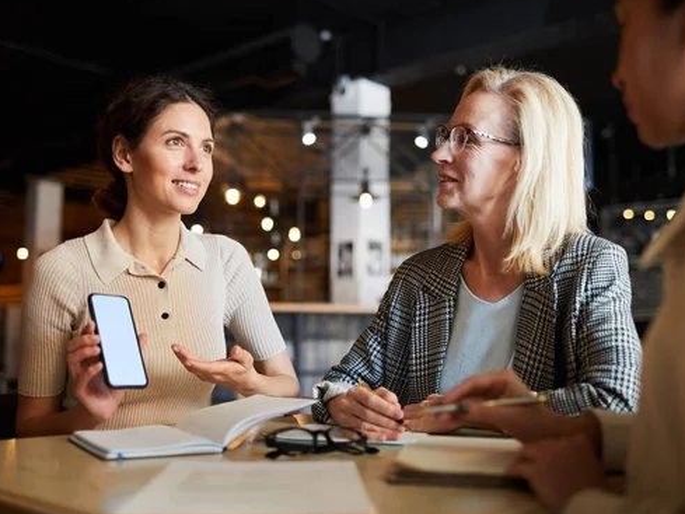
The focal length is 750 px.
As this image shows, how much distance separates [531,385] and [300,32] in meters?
6.51

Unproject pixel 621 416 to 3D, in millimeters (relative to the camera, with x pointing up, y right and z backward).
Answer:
(-226, 395, -1059)

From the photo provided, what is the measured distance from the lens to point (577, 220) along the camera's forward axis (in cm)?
186

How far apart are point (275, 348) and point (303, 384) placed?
4.64 m

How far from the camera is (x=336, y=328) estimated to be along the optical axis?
6858 millimetres

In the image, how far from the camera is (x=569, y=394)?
1382 mm

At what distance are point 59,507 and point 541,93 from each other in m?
1.51

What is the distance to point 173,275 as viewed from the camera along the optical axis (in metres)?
1.98

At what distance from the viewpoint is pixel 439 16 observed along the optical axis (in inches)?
287

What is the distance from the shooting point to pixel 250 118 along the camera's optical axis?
357 inches

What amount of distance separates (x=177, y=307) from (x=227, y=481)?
1.07 m

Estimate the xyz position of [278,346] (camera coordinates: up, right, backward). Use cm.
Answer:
(-26, -19, -218)

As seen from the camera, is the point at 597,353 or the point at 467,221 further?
the point at 467,221

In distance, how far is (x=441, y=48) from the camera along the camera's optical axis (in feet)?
23.9

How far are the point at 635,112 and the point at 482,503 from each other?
0.49m

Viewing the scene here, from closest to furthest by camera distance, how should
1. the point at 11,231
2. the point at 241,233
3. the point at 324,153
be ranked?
1. the point at 324,153
2. the point at 241,233
3. the point at 11,231

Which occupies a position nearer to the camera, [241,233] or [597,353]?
[597,353]

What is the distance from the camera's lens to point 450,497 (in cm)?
88

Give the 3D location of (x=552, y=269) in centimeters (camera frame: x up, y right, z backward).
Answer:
(-3, 48, -172)

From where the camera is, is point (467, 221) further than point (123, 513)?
Yes

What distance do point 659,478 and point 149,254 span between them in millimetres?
1531

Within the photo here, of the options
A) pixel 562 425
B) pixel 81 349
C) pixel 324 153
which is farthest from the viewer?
pixel 324 153

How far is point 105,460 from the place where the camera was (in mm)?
1124
